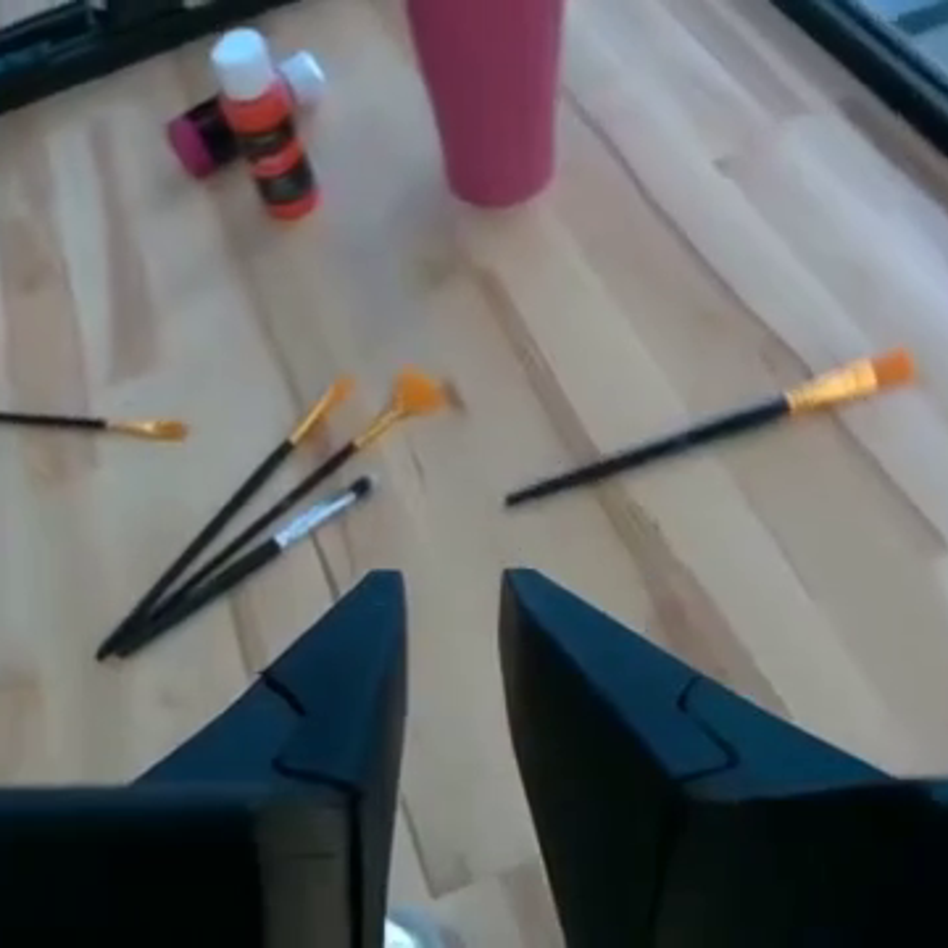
(1) To widen the gripper's gap from the orange bottle seen at (262, 146), is a move to the left or to the right needed?
(A) left (B) right
Solution: B
(2) The pink cup seen at (485, 93) is the destination. Which way should the orange bottle seen at (262, 146) be pushed: left or right?
(A) right (B) left
Solution: A
